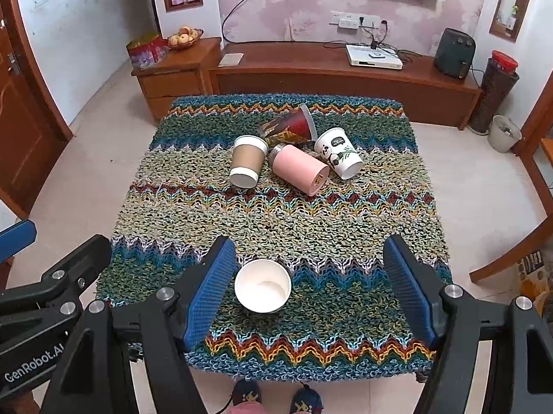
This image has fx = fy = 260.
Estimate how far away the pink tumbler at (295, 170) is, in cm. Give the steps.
Physical size: about 6.1 cm
Opposite edges: (288, 182), (306, 153)
Size in pixels = sqrt((306 - 288)^2 + (182 - 153)^2) = 34 px
Distance = focal length * physical size / size in pixels = 260 * 6.1 / 34 = 46.6 cm
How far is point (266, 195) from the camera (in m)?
0.487
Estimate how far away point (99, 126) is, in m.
1.594
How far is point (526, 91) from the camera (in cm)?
135.4
